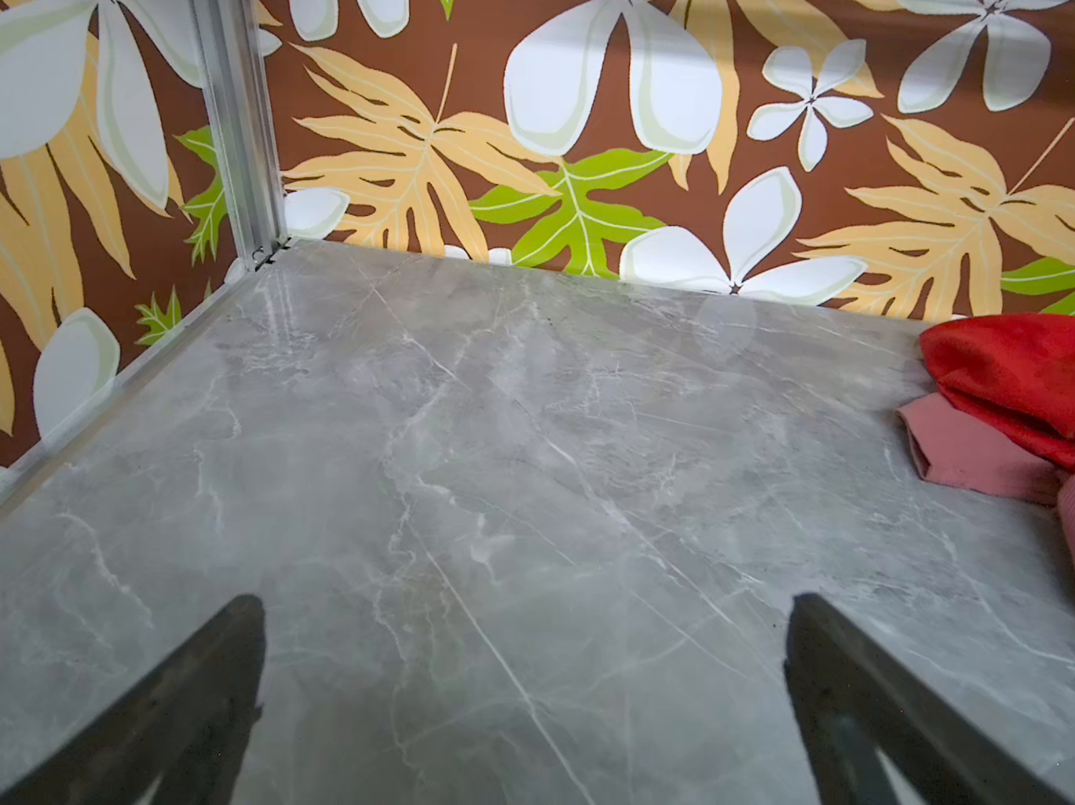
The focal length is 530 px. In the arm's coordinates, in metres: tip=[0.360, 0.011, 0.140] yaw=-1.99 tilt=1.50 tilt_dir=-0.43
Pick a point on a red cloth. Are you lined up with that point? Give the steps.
Red cloth: at (1064, 381)
Where the gripper would land if lowered straight down: below the picture
Error right in the picture ~ 0.341 m
Error up in the picture ~ 0.201 m
Picture right, in the arm's axes = (cos(yaw), sin(yaw)) = (cos(-1.99), sin(-1.99)) = (-0.407, -0.913)
Picture up, in the arm's axes = (-sin(yaw), cos(yaw)) = (0.913, -0.407)
Move = error right * picture right + error up * picture up = 0.341 * (-0.407, -0.913) + 0.201 * (0.913, -0.407) = (0.045, -0.393) m
New position = tip + move = (0.360, 0.011) + (0.045, -0.393) = (0.405, -0.382) m
Distance to move = sqrt(0.045**2 + (-0.393)**2) = 0.396 m
Lined up (within 0.02 m)? 0.396 >= 0.02, so no
